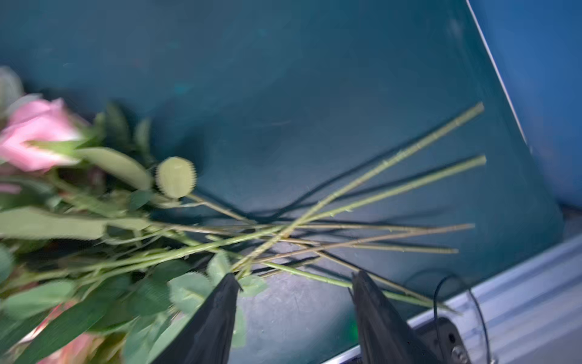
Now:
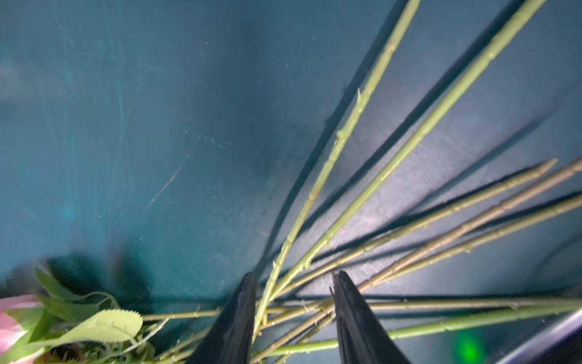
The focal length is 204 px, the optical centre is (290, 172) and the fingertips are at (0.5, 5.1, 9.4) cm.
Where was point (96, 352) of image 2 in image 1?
[116, 193]
